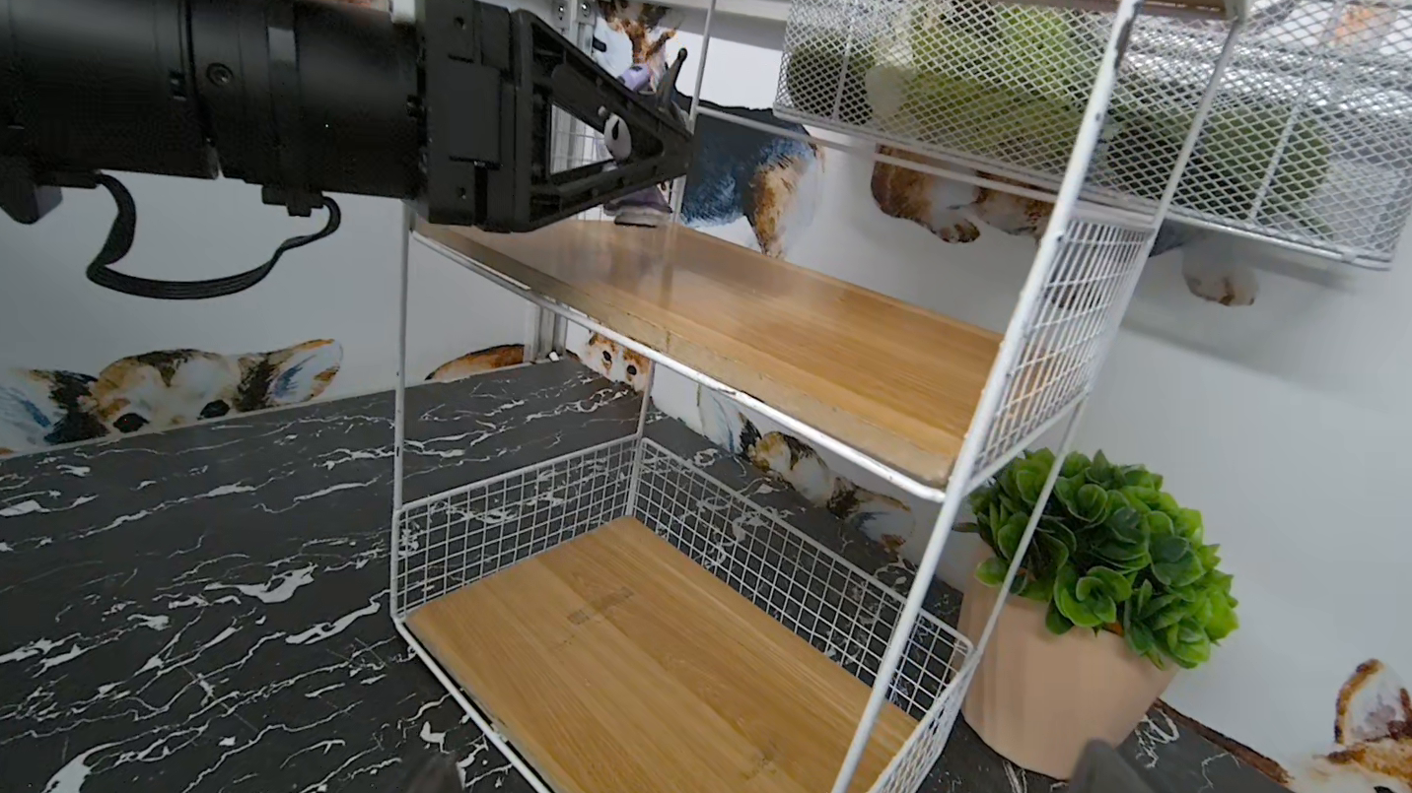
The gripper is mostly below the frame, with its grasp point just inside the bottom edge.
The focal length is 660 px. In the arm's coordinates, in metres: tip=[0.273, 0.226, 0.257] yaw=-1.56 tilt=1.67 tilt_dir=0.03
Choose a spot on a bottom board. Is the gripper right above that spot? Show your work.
Bottom board: pixel (662, 698)
Going straight down, the gripper lands: below the picture
Offset right in the picture ≈ -0.024 m
Offset up in the picture ≈ 0.246 m
Picture right, in the arm's axes = (cos(yaw), sin(yaw)) = (cos(-1.56), sin(-1.56)) = (0.011, -1.000)
Picture up, in the arm's axes = (-sin(yaw), cos(yaw)) = (1.000, 0.011)
Move = offset right · picture right + offset up · picture up = -0.024 · (0.011, -1.000) + 0.246 · (1.000, 0.011) = (0.246, 0.027) m
New position = tip + move = (0.273, 0.226) + (0.246, 0.027) = (0.519, 0.253) m
Distance to move = √(0.246² + 0.027²) = 0.247 m
Lined up (within 0.02 m)? 0.247 ≥ 0.02, so no
